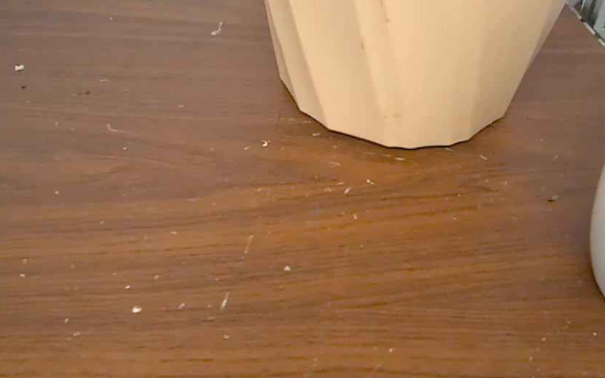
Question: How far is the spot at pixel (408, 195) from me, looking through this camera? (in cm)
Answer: 26.9

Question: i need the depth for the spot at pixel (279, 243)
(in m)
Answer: 0.244

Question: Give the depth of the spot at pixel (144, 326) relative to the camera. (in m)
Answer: 0.208

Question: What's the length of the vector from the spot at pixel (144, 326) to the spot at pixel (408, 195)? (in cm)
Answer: 14.9

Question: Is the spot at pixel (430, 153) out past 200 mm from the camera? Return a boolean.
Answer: True

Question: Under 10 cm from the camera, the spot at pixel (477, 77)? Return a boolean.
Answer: False

